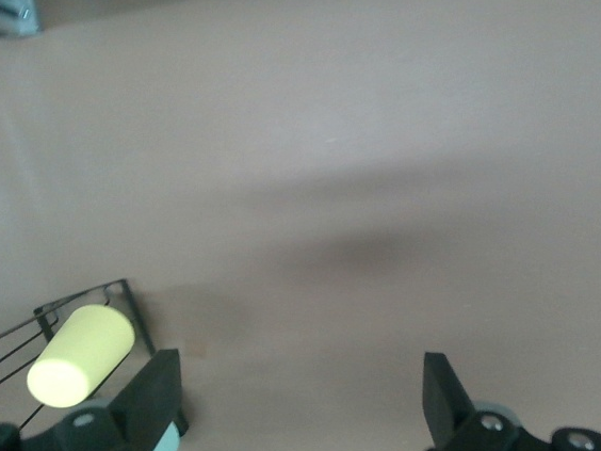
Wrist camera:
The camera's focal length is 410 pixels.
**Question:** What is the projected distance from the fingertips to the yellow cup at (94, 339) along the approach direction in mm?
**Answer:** 254 mm

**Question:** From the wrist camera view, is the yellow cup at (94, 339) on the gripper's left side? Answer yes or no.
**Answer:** yes

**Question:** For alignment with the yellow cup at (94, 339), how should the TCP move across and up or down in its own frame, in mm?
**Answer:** left 236 mm, down 104 mm

